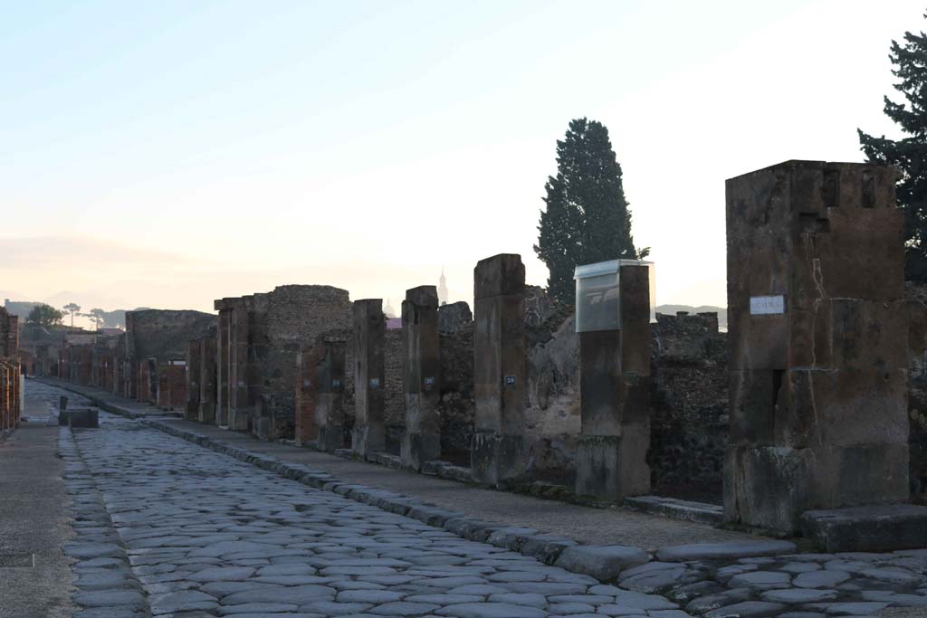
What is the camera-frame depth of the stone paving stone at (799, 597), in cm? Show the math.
Edges: (761, 596), (836, 596)
Physical size parallel to the image plane ~ 35.1 cm
Size in pixels = 836 - 761 = 75 px
Focal length ~ 1170 px
Distance from the camera = focal length * physical size / size in pixels = 1170 * 35.1 / 75 = 547.6 cm
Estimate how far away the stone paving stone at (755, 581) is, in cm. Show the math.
Edges: (728, 580), (790, 580)
Physical size parallel to the image plane ~ 31.1 cm
Size in pixels = 790 - 728 = 62 px
Distance from the camera = focal length * physical size / size in pixels = 1170 * 31.1 / 62 = 586.9 cm
